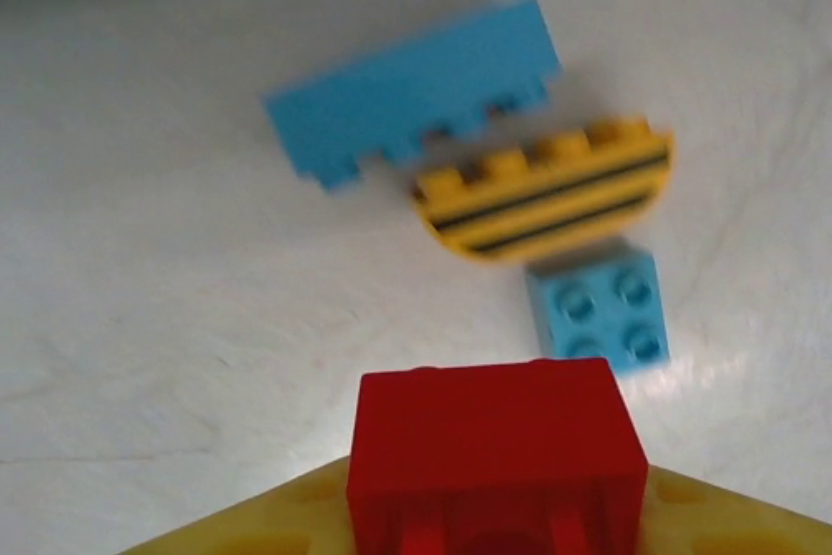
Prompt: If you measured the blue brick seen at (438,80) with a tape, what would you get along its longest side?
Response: ~63 millimetres

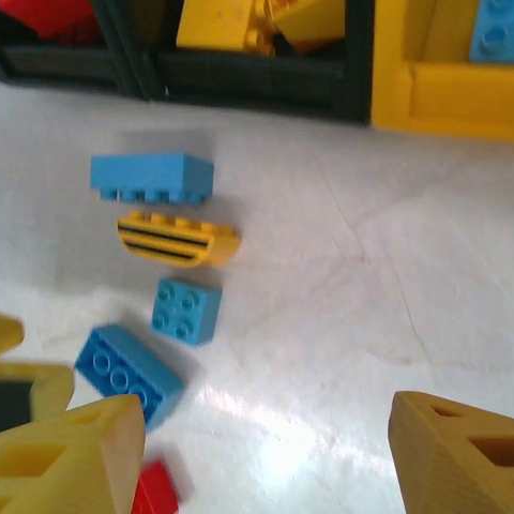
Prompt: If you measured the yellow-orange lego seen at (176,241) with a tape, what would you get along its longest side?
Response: ~66 millimetres

